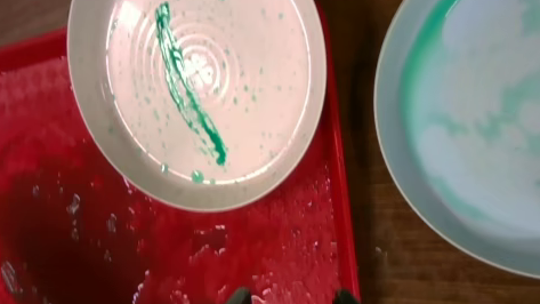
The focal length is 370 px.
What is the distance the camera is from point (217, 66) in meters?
0.247

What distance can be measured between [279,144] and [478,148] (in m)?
0.117

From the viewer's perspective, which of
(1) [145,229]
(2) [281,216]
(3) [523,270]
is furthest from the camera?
(1) [145,229]

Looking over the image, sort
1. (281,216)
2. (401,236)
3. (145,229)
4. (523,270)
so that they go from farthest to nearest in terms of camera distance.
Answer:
(145,229) → (281,216) → (401,236) → (523,270)

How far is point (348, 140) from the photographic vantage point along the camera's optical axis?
23.3 cm

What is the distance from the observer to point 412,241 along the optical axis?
224 mm

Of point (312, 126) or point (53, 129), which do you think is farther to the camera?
point (53, 129)

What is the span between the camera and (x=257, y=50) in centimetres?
23.4

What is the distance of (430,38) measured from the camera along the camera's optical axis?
0.200m

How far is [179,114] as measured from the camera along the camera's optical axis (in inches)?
10.44

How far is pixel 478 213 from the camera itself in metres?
0.201

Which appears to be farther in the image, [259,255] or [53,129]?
[53,129]

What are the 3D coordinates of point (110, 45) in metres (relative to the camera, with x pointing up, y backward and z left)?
(0.074, -0.268, 0.111)

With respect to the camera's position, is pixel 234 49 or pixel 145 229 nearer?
pixel 234 49

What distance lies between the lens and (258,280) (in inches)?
10.49

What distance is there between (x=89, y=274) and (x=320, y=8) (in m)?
0.291

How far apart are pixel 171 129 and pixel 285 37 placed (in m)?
0.107

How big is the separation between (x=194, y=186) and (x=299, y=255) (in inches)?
3.50

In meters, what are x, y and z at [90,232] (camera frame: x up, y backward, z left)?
(-0.070, -0.324, 0.154)

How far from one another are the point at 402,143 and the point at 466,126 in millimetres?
36

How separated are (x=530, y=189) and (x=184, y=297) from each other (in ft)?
0.830

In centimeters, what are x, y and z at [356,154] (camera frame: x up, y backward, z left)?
(-0.2, -23.2, -5.5)

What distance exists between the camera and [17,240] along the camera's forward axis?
1.186 feet
